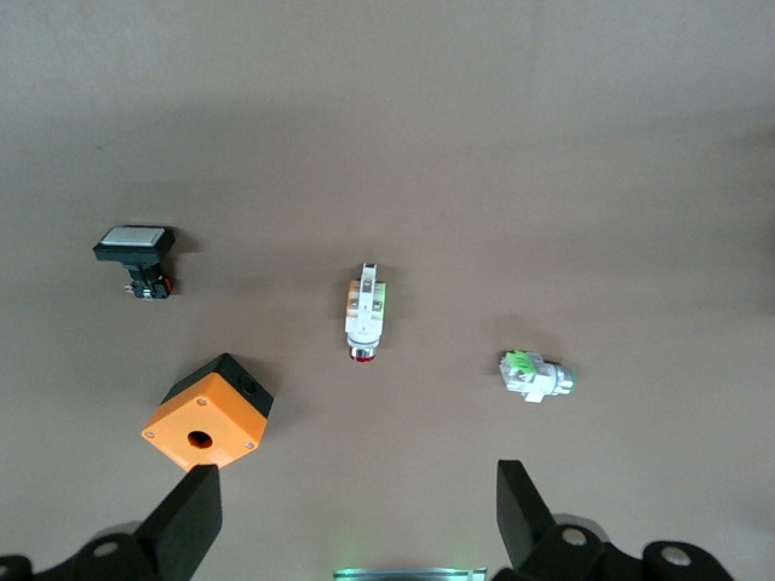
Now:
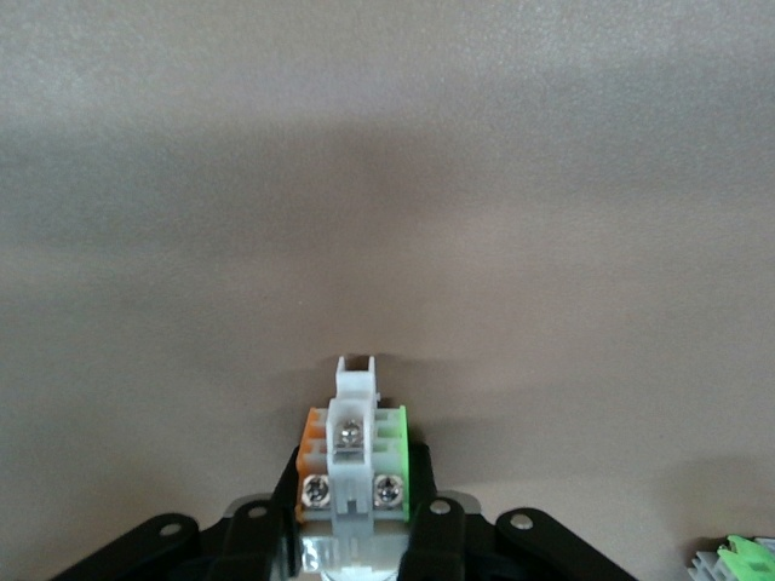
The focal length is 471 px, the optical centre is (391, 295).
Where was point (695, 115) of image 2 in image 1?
[483, 190]
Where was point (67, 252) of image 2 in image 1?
[274, 222]
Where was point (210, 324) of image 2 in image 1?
[319, 250]
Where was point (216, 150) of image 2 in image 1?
[329, 192]
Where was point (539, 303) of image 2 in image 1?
[435, 249]
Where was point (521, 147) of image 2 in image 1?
[427, 197]
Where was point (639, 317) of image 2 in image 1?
[471, 256]
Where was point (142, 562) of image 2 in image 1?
on the gripper
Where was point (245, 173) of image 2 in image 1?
[337, 200]
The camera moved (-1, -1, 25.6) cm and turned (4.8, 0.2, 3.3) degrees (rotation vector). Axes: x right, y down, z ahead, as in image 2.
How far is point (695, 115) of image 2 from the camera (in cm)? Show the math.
In image 1: (483, 190)
Lens distortion: small
Corrected for the turn = (483, 190) rotated by (-4.8, -0.2, -3.3) degrees = (475, 226)
Disparity in x = 475 - 695 = -220 px
Pixels from centre = 475 - 391 = 84 px
Depth = (focal length · move right - pixels from centre · move ahead) / disparity = (471 · (-1) - 84 · 25.6) / (-220) = (-471 - 2150.4) / (-220) = -2621.4 / (-220) = 11.9 cm
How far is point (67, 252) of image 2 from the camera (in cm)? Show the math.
In image 1: (274, 222)
Lens distortion: small
Corrected for the turn = (274, 222) rotated by (-4.8, -0.2, -3.3) degrees = (270, 269)
Disparity in x = 270 - 67 = 203 px
Pixels from centre = 270 - 391 = -121 px
Depth = (focal length · move right - pixels from centre · move ahead) / disparity = (471 · (-1) - (-121) · 25.6) / 203 = (-471 - (-3097.6)) / 203 = 2626.6 / 203 = 12.9 cm
